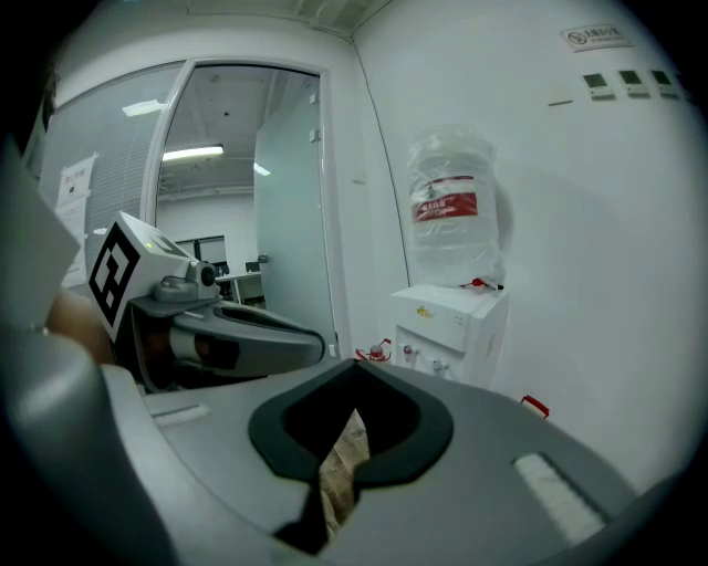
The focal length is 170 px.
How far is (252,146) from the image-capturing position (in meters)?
2.003

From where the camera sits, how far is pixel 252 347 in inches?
3.31

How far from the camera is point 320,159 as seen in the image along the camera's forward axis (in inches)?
31.93

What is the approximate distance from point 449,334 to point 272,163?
1.556 meters

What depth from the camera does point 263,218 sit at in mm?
1235

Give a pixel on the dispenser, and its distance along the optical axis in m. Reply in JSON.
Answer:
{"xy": [449, 326], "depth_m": 0.353}

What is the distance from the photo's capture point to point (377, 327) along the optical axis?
106.7 centimetres

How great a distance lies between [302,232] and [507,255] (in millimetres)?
995

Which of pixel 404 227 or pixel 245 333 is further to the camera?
pixel 404 227

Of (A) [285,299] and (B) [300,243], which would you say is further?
(A) [285,299]

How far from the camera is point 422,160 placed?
0.355 metres

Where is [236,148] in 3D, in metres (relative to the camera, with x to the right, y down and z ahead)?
(-1.941, -2.131, 1.918)

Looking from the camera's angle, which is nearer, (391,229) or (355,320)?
(391,229)

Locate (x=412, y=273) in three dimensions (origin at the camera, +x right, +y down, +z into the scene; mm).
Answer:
(264, -32, 766)

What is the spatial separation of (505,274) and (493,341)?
202 millimetres

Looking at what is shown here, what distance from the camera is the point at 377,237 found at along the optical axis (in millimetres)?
932

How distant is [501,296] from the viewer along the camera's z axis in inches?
14.76

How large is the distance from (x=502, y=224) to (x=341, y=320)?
867mm
